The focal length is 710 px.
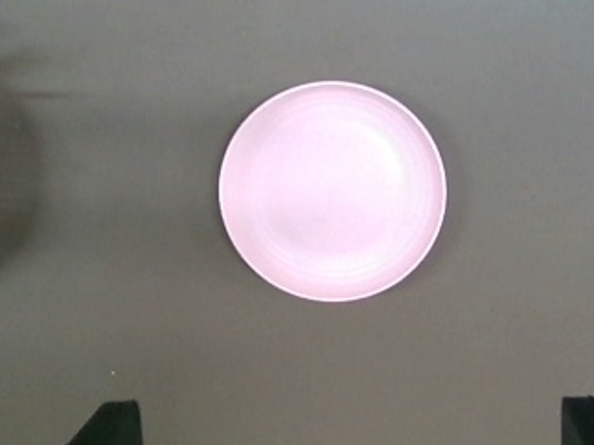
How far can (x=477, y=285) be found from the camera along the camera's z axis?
25.64 inches

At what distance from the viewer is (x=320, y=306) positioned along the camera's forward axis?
67.4 cm

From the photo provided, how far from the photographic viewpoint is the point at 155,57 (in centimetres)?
62.9

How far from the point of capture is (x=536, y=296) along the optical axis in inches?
25.51

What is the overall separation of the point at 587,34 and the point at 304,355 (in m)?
0.391

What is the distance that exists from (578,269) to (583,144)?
0.118 metres

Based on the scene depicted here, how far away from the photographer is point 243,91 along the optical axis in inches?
24.70

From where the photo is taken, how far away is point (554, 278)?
641 millimetres

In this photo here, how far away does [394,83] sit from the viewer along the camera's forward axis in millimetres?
610

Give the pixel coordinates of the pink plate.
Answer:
(335, 190)

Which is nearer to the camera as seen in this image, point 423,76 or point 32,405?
point 423,76

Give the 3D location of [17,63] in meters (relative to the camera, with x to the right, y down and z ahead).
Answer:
(-0.240, -0.139, 0.644)

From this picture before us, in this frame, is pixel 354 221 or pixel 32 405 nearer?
pixel 354 221

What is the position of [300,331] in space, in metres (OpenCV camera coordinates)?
(0.006, 0.101, 0.683)

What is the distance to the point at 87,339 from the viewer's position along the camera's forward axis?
709 millimetres

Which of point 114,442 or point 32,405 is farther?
point 32,405

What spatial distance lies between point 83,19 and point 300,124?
0.676 ft

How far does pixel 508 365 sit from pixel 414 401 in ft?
0.316
